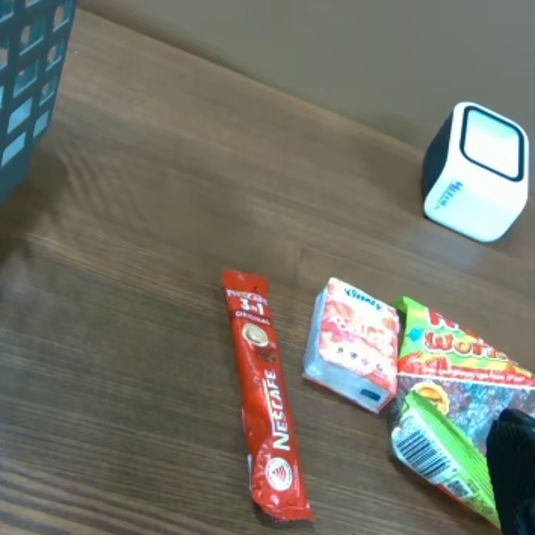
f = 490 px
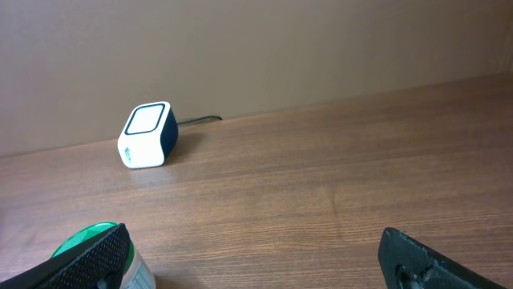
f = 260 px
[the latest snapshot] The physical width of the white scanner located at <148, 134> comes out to eleven centimetres.
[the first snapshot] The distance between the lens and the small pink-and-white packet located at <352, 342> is twenty-nine centimetres.
